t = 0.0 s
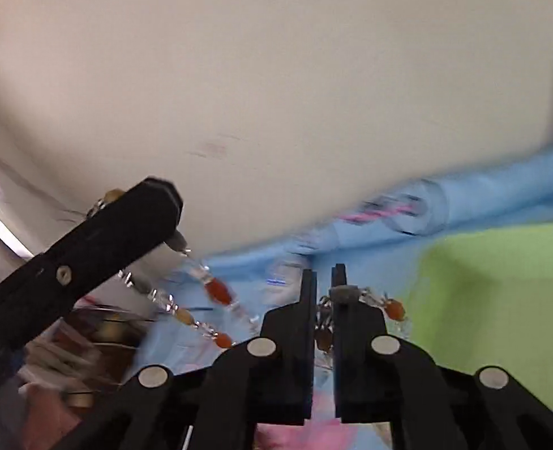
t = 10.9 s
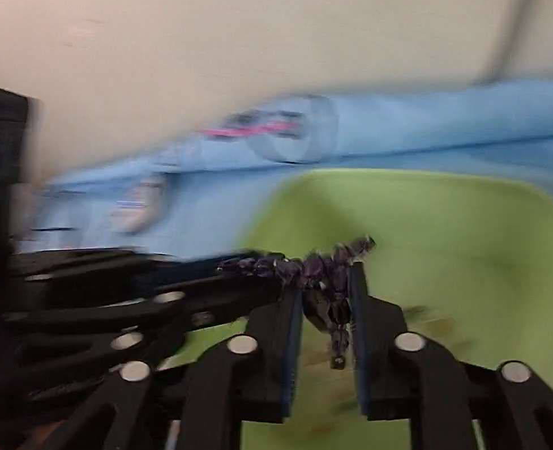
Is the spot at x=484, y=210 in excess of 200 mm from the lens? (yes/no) no
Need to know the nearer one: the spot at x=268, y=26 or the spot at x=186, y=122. the spot at x=268, y=26
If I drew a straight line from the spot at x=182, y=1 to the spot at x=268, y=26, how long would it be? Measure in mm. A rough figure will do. about 81 mm
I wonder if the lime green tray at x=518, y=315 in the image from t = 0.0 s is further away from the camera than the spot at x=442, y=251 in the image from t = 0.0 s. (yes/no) no
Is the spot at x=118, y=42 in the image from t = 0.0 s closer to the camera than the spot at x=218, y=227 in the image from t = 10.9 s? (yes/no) no
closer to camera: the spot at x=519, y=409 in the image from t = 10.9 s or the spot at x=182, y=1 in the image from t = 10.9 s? the spot at x=519, y=409 in the image from t = 10.9 s
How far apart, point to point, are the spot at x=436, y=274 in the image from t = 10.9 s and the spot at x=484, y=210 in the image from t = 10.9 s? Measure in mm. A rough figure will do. about 49 mm
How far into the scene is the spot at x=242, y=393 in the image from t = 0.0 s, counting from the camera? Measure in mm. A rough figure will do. about 67 mm
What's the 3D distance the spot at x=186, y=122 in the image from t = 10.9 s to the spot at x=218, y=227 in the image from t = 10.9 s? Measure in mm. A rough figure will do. about 136 mm
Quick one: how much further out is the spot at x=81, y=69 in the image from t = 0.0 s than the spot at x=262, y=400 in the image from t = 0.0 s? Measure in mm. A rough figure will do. about 367 mm
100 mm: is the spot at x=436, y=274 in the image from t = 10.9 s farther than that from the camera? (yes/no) yes
